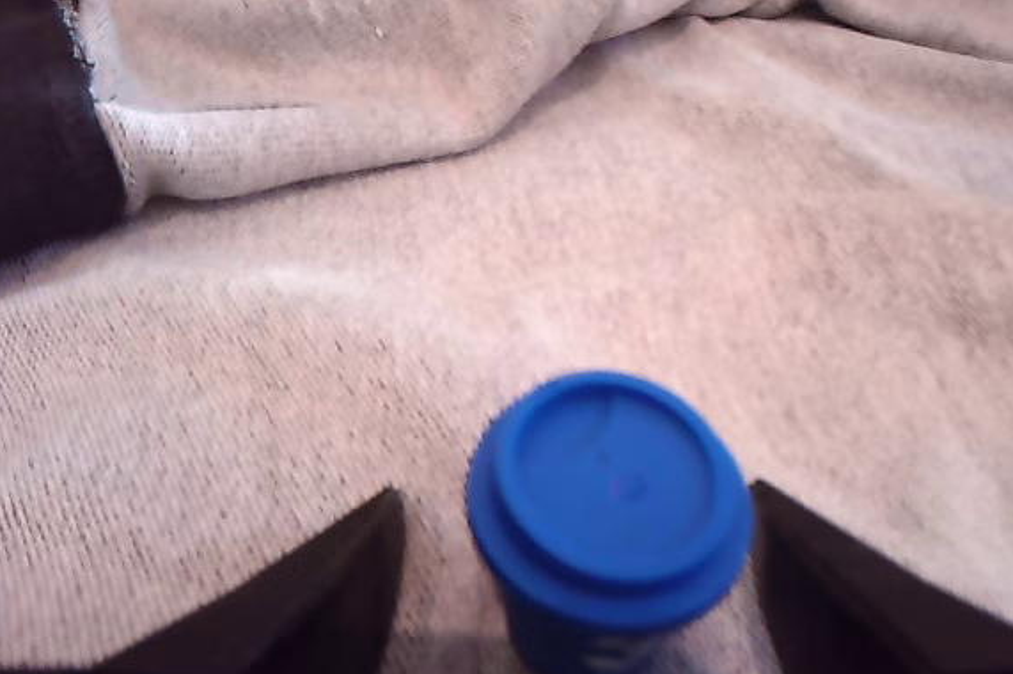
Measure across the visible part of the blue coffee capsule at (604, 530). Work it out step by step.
Real span ≈ 3.2 cm
Edges: (504, 412), (686, 625)
Apparent span = √((686 − 504)² + (625 − 412)²) = 280 px
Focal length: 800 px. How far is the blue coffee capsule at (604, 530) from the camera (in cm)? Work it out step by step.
Depth = focal length × real span / apparent span = 800 × 3.2 / 280 = 9.1 cm
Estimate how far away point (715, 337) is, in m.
0.171
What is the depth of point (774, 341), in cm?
17.1
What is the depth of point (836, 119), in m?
0.240
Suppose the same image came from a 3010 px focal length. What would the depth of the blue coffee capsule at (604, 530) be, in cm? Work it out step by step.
Depth = focal length × real span / apparent span = 3010 × 3.2 / 280 = 34.4 cm
